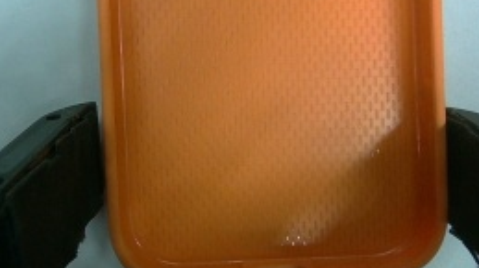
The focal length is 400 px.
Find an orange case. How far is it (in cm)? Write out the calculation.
Pixel: (270, 10)
Edge pixels: (104, 90), (441, 79)
Span in the image = sqrt((441 - 104)**2 + (90 - 79)**2) = 337 px
Actual span ~ 7.1 cm
Distance from the camera = focal length * actual span / span in the image = 400 * 7.1 / 337 = 8.4 cm
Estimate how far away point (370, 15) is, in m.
0.09
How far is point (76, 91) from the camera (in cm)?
9.9
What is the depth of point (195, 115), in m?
0.09
